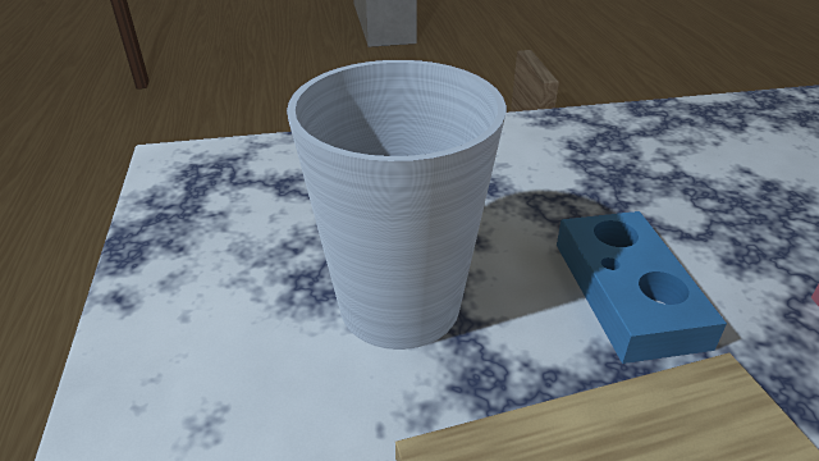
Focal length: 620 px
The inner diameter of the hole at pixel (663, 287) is 2 centimetres.
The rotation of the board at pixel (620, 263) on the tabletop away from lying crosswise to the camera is 80°.
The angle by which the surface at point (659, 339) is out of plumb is 0°.
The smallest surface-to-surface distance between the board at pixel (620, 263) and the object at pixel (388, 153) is 6 centimetres.
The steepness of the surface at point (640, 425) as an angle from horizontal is 0°.
